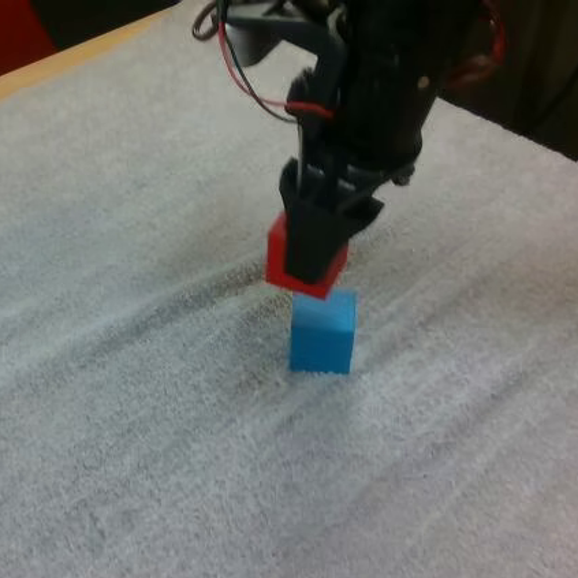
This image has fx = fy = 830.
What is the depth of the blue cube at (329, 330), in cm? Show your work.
Actual size: about 3.8 cm
Edge pixels: (291, 329), (353, 332)
Apparent size = sqrt((353 - 291)^2 + (332 - 329)^2) = 62 px
Depth = focal length * actual size / apparent size = 830 * 3.8 / 62 = 50.9 cm
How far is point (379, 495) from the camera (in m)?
0.451
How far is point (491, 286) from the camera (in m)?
0.573
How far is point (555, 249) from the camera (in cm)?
59.9
